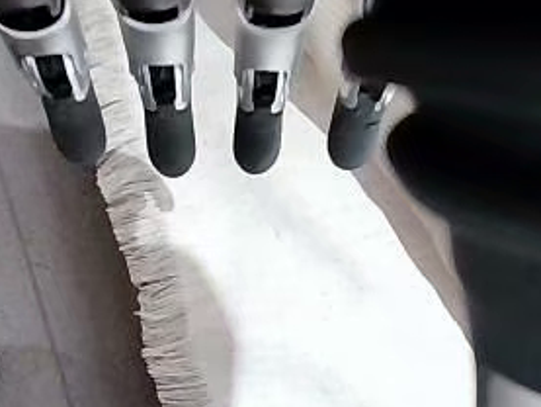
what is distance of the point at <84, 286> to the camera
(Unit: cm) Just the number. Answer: 58.8
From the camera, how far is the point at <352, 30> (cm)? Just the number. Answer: 7.0
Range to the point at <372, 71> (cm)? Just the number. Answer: 6.9
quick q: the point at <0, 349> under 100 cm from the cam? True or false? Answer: true
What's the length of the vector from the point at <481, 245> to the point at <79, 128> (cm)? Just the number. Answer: 12.7
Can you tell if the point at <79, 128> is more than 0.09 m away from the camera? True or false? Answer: true
